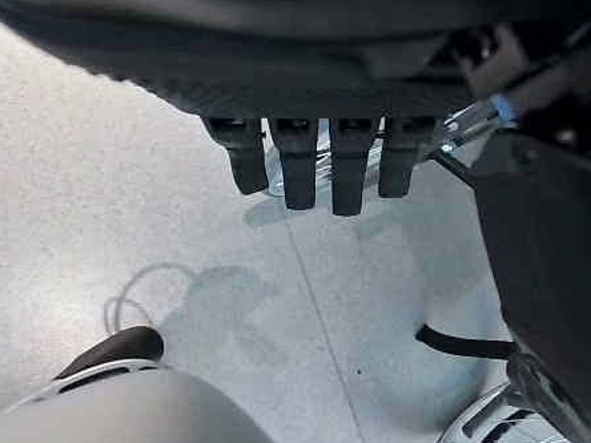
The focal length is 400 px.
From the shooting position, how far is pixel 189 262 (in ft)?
2.014

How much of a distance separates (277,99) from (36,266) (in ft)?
1.982

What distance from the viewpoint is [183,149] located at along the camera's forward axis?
62.7 cm

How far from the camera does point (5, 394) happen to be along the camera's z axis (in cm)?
55.0

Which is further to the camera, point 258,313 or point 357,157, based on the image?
point 258,313

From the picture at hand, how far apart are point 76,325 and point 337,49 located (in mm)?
621

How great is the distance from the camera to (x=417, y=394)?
69.9 cm

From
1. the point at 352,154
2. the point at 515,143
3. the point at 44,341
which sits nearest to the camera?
the point at 515,143

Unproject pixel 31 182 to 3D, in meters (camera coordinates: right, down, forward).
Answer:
(-0.347, -0.049, 0.579)

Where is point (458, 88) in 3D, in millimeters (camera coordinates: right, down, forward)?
(28, -23, 68)

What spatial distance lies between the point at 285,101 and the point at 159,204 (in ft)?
1.861

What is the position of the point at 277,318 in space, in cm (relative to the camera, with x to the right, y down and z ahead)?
(-2.8, 15.6, 64.2)

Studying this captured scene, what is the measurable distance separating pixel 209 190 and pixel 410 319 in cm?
41.2

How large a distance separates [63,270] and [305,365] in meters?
0.375

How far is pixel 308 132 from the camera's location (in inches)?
4.84

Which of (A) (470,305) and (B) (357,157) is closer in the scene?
(B) (357,157)

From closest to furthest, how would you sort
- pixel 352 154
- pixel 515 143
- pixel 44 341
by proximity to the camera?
pixel 515 143 → pixel 352 154 → pixel 44 341

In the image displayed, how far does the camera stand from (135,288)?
59.4 cm

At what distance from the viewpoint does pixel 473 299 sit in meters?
0.744

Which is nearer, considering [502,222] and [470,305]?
[502,222]

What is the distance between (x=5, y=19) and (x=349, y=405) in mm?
706

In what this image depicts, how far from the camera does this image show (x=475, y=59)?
0.058m

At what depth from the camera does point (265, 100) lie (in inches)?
3.12
